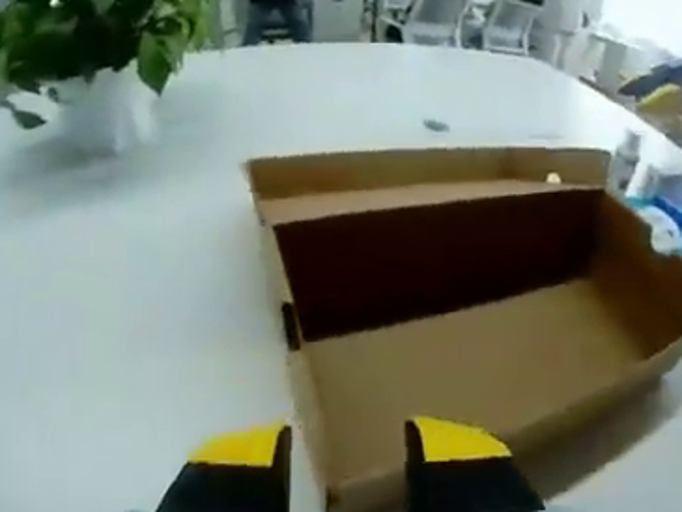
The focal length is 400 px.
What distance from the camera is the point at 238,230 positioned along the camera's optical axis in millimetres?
362

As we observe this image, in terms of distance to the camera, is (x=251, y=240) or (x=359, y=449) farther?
(x=251, y=240)

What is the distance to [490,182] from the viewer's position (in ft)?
1.389

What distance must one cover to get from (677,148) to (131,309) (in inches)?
42.94

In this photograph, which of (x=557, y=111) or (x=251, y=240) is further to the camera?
(x=557, y=111)

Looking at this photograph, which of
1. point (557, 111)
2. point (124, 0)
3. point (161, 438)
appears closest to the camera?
point (161, 438)

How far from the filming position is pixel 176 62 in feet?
1.354

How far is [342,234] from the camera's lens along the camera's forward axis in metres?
0.247

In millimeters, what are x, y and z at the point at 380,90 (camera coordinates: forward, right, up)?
(669, 70, 299)

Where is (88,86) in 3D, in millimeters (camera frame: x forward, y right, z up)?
(377, -309, 204)

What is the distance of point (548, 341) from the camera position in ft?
0.903

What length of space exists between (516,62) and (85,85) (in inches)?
44.28

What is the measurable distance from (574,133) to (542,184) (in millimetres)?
354

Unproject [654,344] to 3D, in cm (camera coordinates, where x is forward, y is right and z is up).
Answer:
(24.8, 26.3, -7.6)

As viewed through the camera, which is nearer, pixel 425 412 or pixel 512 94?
pixel 425 412

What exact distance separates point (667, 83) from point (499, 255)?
267 mm

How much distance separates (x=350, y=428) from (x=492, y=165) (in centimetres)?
33.8

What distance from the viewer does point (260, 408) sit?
23.4cm

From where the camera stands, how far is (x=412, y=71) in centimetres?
78.8

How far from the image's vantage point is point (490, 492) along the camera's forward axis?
7.1cm

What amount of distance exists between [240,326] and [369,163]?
0.209 m

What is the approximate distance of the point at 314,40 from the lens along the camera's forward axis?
276.2cm

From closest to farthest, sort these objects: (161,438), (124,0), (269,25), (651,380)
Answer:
(161,438) < (651,380) < (124,0) < (269,25)
